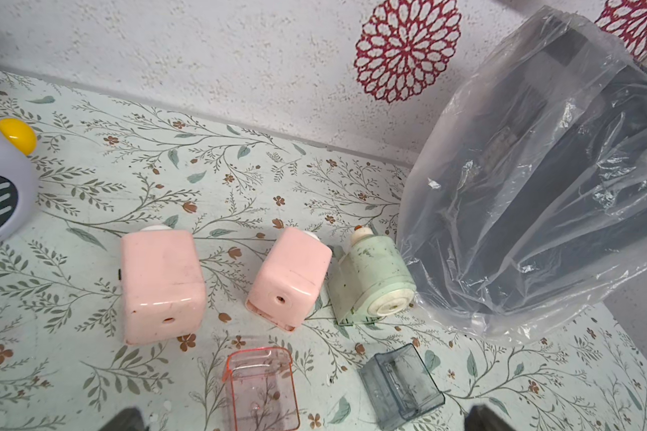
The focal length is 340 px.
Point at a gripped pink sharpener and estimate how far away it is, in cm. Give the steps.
Position in the image: (285, 291)
Edges: (269, 320), (314, 236)
Apparent span = √((314 - 269)² + (320 - 236)²) = 95 px
True span ≈ 8.0 cm
Depth = focal length · true span / apparent span = 340 · 8.0 / 95 = 28.6 cm
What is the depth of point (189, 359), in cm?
28.3
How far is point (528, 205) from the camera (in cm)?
29.5
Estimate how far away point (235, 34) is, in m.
0.459
